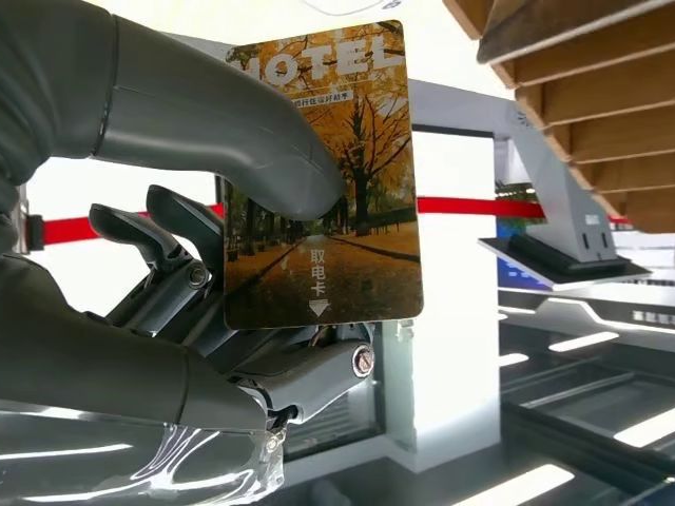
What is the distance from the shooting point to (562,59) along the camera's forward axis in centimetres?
13.8

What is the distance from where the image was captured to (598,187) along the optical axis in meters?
0.196

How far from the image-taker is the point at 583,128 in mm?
179

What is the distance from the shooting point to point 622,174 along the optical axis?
7.49 inches

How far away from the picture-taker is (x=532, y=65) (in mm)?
146

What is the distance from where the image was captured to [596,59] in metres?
0.130

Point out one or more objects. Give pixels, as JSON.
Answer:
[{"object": "room key card", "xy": [371, 179]}]

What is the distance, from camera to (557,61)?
0.457ft

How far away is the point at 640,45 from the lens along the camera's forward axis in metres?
0.122
